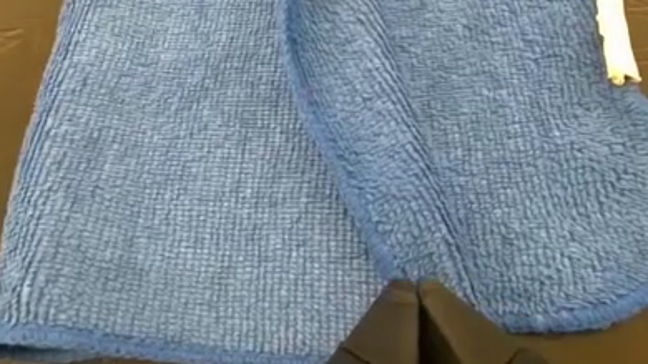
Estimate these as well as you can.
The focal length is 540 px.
<question>Before grasping the small white tag, should you move the gripper right? Write 1 for yes and 0 for no.</question>
<answer>1</answer>
<question>To have my jaws aim straight at the small white tag, which way in my camera view: up or down? Use a full sentence.</question>
<answer>In the camera picture, the vertical way to aim at the small white tag is up.</answer>
<question>Tell me the along-axis distance from the gripper's tips to the small white tag. Answer in centimeters. A rough figure will do. Use a full sentence.</question>
<answer>The remaining forward travel before the fingers are even with the small white tag is 5 cm.</answer>
